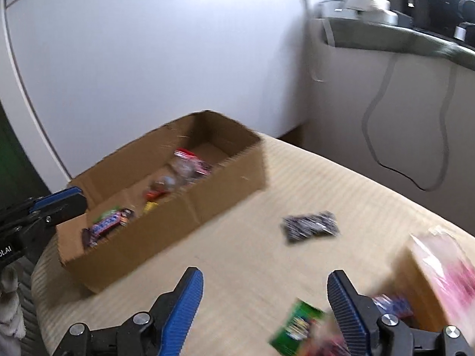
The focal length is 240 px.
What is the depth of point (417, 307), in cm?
14.3
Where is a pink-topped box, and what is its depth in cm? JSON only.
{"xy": [448, 281], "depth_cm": 13.2}
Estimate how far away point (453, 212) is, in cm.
46.5
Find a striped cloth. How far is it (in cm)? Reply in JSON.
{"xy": [246, 247], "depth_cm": 23.2}
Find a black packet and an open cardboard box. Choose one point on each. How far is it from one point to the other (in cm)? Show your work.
Black packet: at (311, 226), depth ~ 23.0 cm
Open cardboard box: at (170, 220), depth ~ 21.6 cm
Offset across the image ~ 13.8 cm
Depth offset = 23.0 - 21.6 = 1.4 cm
Distance = sqrt(offset across the image**2 + depth offset**2) = sqrt(13.8**2 + 1.4**2) = 13.9 cm
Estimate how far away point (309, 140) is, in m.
0.714
